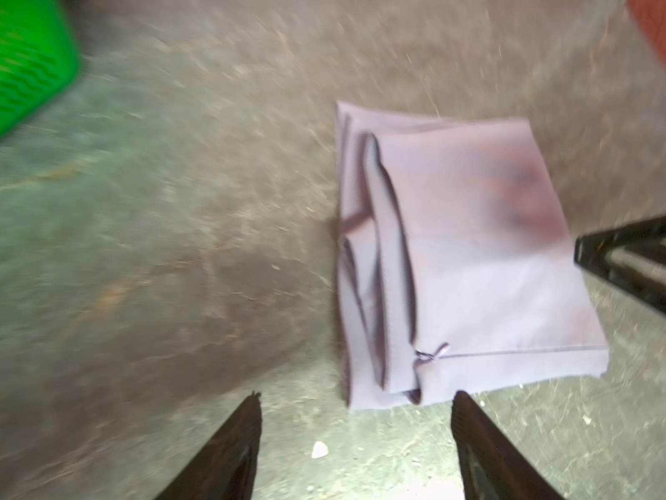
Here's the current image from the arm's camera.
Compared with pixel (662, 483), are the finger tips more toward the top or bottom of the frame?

Top.

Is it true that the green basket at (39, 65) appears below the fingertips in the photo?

No.

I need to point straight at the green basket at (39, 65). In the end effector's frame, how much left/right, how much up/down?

Left by 221 mm / up by 106 mm.

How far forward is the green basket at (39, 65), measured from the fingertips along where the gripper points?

Roughly 166 mm.

